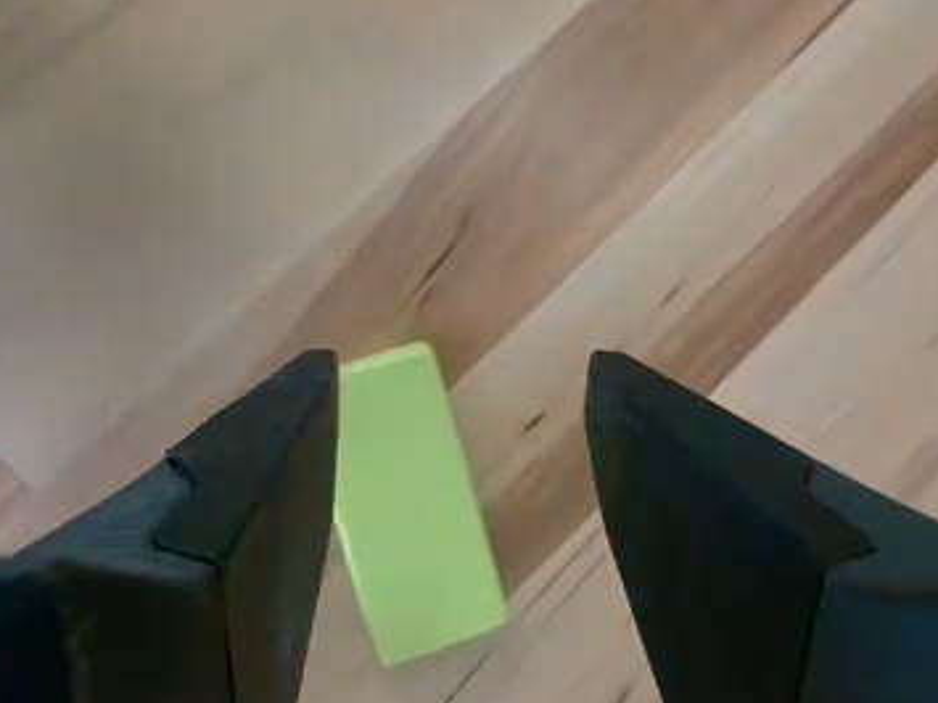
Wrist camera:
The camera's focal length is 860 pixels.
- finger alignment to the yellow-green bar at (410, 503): left 0.8 cm, down 5.8 cm
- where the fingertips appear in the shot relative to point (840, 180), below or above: below
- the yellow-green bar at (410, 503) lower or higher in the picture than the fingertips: lower
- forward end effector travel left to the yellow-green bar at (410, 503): 5.6 cm
